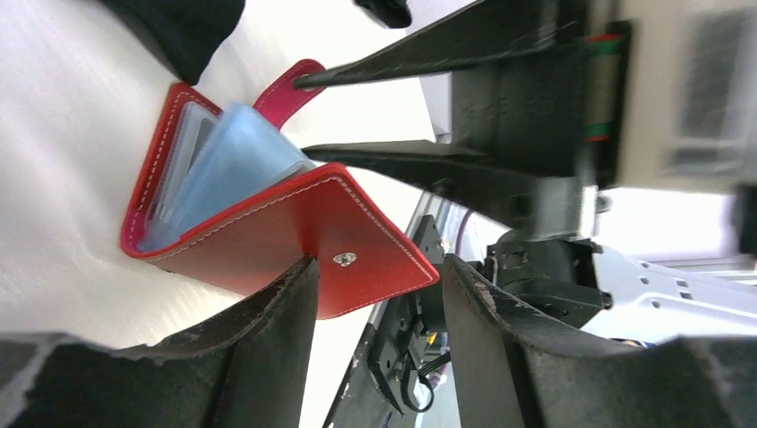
### How far are the pincers' tips from the card holder at 313,216? In metres, please.
0.038

### Distance from the jaw tips to the black cloth at 187,24 along the approach axis? In metres, please.
0.081

### how far left or right do the fingers have to go to be in line with the black cloth at 187,24
In metres, please. Positive means right.
-0.078

